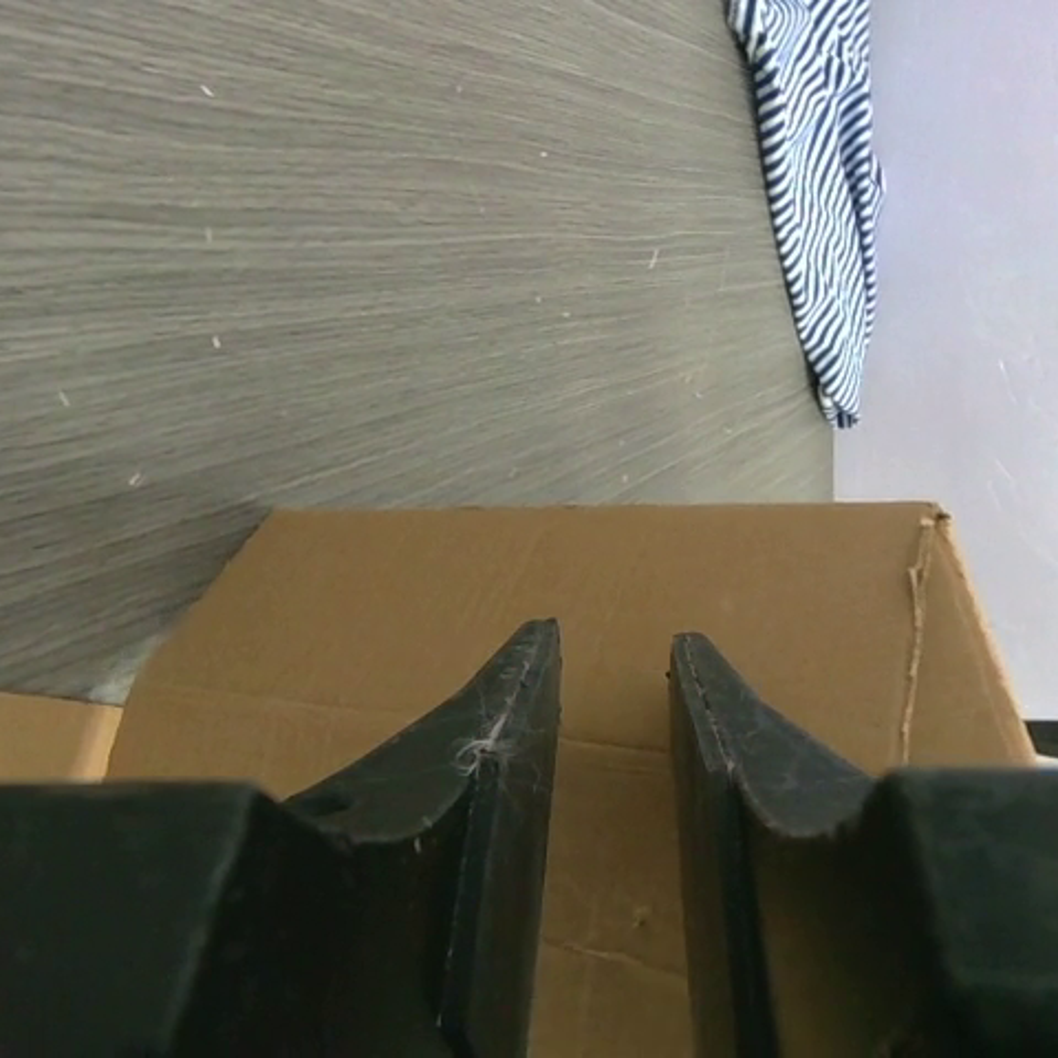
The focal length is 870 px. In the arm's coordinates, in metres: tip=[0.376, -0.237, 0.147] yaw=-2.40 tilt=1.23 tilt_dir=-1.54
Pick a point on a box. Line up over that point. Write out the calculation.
Box: at (349, 618)
Going straight down, the gripper lands at: (136, 575)
Error right in the picture ~ 0.017 m
Error up in the picture ~ -0.007 m
Picture right, in the arm's axes = (cos(yaw), sin(yaw)) = (cos(-2.40), sin(-2.40)) = (-0.737, -0.675)
Picture up, in the arm's axes = (-sin(yaw), cos(yaw)) = (0.675, -0.737)
Move = error right * picture right + error up * picture up = 0.017 * (-0.737, -0.675) + (-0.007) * (0.675, -0.737) = (-0.017, -0.006) m
Target = tip + move = (0.376, -0.237) + (-0.017, -0.006) = (0.359, -0.243) m
Distance to move = sqrt((-0.017)**2 + (-0.006)**2) = 0.018 m
Lined up before moving (within 0.02 m)? 0.018 < 0.02, so yes
